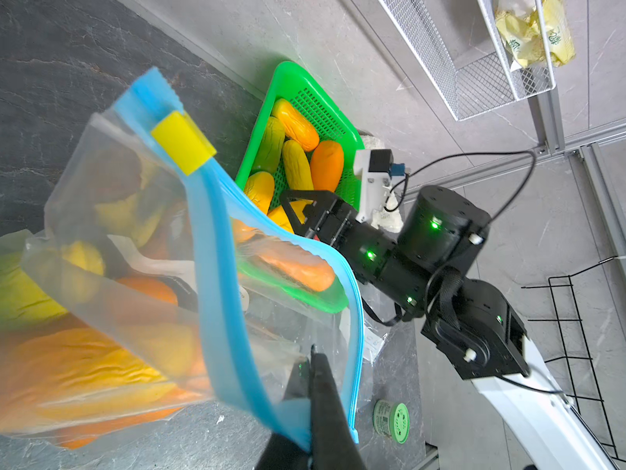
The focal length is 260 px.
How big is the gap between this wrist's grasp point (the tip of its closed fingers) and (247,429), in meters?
0.37

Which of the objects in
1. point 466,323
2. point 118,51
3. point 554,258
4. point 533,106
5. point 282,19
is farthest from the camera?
point 554,258

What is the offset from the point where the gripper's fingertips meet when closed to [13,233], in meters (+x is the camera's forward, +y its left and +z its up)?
(0.132, 0.264, 0.048)

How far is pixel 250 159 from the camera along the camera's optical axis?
16.08 inches

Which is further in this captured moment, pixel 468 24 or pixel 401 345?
pixel 401 345

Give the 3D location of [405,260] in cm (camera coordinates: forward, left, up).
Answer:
(27.9, -9.7, -2.5)

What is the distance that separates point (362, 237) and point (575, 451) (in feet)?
0.88

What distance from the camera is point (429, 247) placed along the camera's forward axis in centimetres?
25.1

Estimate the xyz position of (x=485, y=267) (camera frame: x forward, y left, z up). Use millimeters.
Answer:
(782, -506, -89)

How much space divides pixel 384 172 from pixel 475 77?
239 millimetres

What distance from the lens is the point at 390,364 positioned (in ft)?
2.23

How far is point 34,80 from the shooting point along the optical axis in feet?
0.91

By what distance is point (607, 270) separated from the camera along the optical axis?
608mm

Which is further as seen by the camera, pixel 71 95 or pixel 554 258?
pixel 554 258

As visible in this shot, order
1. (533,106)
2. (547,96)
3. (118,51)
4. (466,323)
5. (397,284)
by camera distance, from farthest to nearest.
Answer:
(533,106)
(547,96)
(118,51)
(397,284)
(466,323)

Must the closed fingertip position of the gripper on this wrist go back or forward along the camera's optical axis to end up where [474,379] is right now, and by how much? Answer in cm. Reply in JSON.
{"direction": "forward", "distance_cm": 17.4}

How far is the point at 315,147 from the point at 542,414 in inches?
18.99

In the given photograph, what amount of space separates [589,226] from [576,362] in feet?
0.98

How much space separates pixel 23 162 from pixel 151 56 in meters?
0.22

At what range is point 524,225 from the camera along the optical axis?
0.73 meters

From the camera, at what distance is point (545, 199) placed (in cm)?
71.0

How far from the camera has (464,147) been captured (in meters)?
0.72

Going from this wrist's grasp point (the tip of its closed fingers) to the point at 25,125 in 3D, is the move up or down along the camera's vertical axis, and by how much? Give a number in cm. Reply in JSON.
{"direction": "up", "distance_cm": 15.5}

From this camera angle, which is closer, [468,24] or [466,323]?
[466,323]

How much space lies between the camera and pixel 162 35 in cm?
39.1

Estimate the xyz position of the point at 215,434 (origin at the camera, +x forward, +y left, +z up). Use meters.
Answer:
(0.355, 0.129, -0.246)

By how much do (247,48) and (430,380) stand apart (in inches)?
36.54
